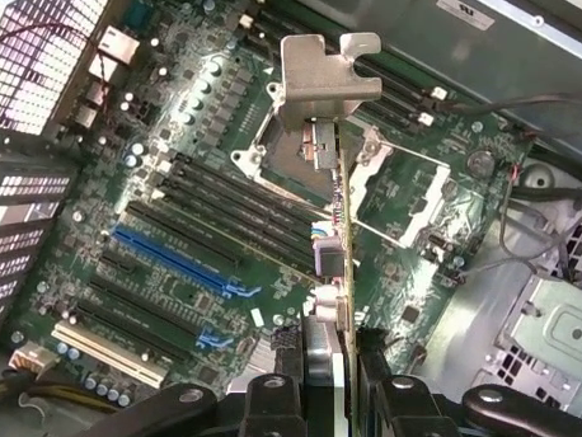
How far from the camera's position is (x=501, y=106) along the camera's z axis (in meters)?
0.315

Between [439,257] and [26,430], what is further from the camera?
[439,257]

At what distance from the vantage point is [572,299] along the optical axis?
0.959ft

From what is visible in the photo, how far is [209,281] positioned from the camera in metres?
0.362

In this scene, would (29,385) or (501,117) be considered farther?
(501,117)

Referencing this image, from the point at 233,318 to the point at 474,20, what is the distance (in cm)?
25.3

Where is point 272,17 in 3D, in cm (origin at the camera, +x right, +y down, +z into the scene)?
(-1.3, -14.4, 35.3)

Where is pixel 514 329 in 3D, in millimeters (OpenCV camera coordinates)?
(132, 66, 293)

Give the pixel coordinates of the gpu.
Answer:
(343, 257)

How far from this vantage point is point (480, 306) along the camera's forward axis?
38.7 centimetres

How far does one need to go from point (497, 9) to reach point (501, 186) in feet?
0.582

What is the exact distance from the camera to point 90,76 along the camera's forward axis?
338 millimetres

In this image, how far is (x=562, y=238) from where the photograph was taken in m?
0.353

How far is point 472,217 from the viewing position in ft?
1.202

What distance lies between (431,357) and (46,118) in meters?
0.325

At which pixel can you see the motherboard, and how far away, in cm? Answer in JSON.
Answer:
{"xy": [202, 179], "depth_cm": 35.9}

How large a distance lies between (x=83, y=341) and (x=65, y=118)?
157mm

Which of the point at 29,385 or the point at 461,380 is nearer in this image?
the point at 29,385

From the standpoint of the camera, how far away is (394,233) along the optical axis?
367 mm
